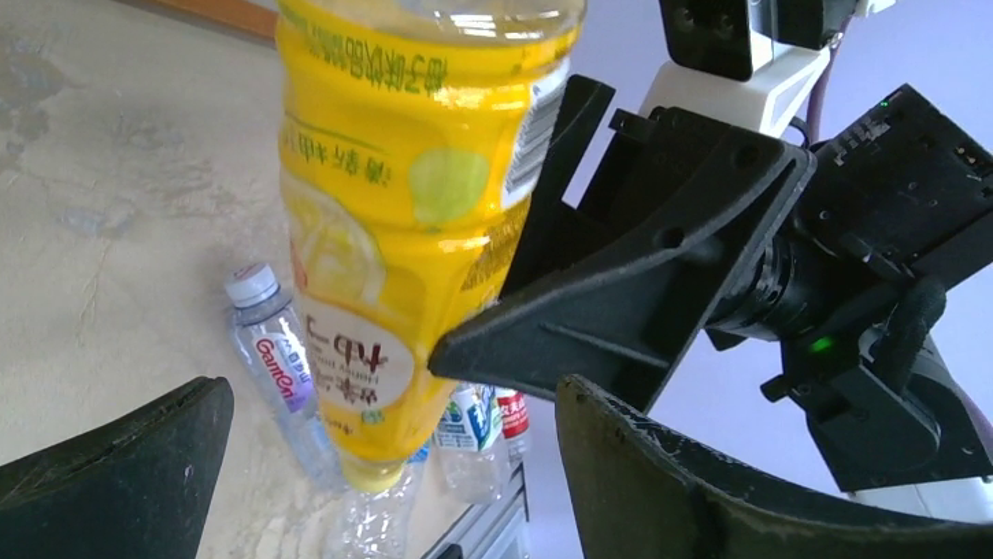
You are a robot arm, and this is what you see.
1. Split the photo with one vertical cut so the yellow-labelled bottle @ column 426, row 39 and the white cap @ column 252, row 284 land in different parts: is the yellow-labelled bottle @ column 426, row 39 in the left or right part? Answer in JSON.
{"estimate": "right"}
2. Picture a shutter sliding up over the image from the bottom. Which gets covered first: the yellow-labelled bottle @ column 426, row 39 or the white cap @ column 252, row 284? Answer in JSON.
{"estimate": "the white cap"}
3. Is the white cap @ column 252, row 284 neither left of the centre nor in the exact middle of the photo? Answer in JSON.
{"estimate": "no"}
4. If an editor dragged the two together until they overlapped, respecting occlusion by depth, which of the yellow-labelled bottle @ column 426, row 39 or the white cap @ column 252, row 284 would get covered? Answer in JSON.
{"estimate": "the white cap"}
